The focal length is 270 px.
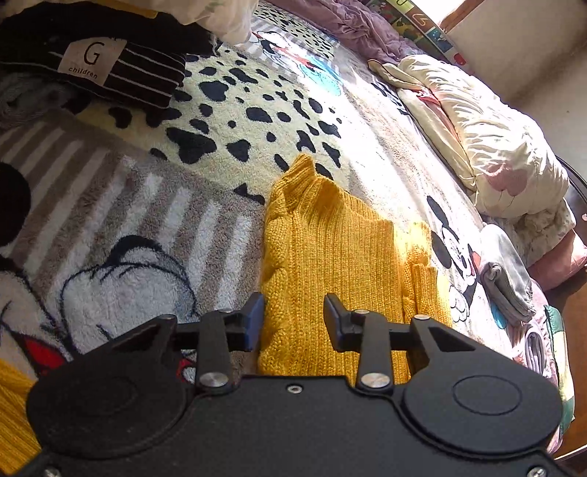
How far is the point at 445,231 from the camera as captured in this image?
42.7cm

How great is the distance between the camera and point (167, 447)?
36 millimetres

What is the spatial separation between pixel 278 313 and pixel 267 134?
184 mm

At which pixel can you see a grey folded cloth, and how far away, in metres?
(510, 278), 0.444 metres

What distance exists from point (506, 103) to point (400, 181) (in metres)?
1.71

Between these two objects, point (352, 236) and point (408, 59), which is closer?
point (352, 236)

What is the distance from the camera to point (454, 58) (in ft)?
3.65

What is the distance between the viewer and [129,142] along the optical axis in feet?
0.54

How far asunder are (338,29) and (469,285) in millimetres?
993

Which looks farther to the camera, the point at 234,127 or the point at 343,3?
the point at 343,3

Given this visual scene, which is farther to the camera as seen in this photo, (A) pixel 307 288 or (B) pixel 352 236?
(B) pixel 352 236

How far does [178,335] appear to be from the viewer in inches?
3.32

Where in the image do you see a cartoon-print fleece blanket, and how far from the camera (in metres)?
[228,121], 0.236 metres

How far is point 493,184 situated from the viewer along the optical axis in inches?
24.71

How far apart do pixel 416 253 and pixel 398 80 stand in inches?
33.37

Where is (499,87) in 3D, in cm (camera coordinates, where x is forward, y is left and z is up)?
(118.2, -131.5, 95.6)

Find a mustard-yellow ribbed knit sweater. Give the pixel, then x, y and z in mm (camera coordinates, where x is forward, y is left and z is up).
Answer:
(330, 250), at (215, -28, -11)

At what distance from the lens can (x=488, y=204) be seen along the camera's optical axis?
2.157 ft

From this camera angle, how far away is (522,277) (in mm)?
481

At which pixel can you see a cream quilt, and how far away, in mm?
[495, 139], 630 mm

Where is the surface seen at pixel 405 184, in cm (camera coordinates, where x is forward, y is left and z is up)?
(41.1, -17.8, 8.3)
